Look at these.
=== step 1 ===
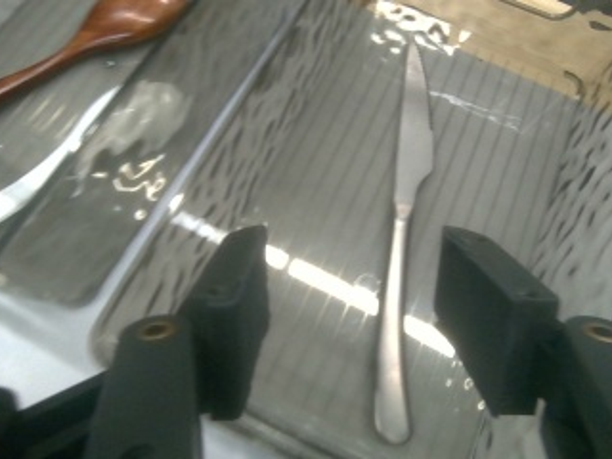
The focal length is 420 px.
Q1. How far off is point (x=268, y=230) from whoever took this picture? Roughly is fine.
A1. 22 centimetres

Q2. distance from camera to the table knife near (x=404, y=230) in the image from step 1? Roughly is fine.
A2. 22 centimetres

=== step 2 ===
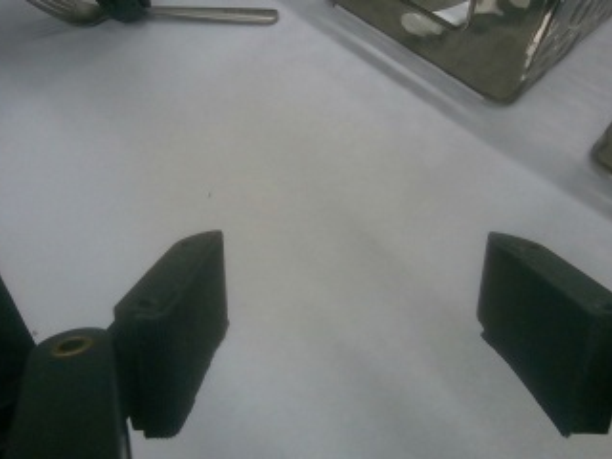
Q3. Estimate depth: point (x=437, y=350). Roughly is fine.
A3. 18 centimetres

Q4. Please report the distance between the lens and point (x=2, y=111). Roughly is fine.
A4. 28 centimetres

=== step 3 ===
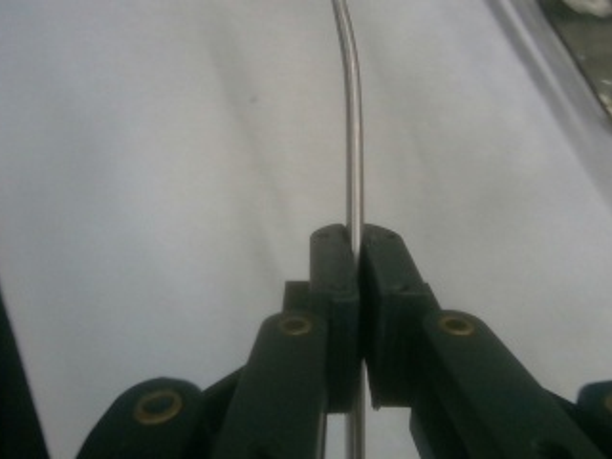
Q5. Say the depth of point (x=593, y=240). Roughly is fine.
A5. 17 centimetres

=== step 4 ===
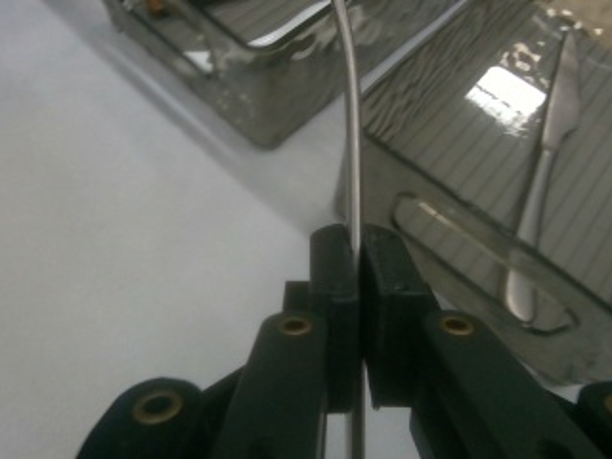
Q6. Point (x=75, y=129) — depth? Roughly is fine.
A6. 24 centimetres

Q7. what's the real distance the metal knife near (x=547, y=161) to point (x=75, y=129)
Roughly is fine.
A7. 28 centimetres

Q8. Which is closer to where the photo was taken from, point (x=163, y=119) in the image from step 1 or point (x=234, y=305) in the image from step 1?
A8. point (x=234, y=305) in the image from step 1

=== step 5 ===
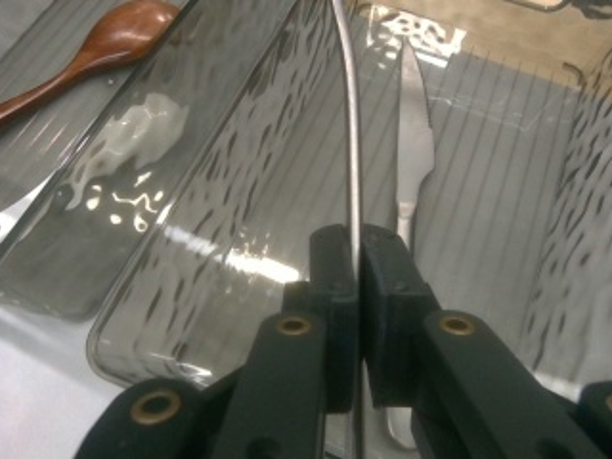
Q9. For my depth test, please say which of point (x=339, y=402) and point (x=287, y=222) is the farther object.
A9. point (x=287, y=222)

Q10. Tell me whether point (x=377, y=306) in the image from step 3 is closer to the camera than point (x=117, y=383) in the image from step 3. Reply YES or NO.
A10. YES

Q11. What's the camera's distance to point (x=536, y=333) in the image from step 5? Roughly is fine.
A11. 18 centimetres

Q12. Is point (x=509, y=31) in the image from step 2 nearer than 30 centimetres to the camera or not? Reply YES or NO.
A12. YES

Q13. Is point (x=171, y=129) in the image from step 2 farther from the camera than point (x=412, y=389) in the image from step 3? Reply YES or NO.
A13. YES

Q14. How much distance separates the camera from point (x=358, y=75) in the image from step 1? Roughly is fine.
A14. 25 centimetres

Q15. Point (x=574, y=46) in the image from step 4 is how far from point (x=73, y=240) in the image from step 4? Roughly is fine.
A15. 35 centimetres

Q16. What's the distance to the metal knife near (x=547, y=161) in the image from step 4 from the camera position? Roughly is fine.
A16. 25 centimetres

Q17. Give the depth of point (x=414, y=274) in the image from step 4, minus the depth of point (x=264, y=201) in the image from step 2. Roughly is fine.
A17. -14 centimetres

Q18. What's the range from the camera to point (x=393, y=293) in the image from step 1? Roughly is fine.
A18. 21 centimetres

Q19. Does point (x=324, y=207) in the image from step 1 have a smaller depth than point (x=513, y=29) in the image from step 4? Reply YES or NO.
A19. YES

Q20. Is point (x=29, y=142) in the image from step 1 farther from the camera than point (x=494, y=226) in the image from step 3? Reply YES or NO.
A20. YES

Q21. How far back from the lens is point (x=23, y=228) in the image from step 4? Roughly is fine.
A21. 22 centimetres

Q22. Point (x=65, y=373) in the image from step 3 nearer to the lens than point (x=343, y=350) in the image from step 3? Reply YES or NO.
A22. NO

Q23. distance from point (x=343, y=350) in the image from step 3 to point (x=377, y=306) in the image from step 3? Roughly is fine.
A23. 1 centimetre

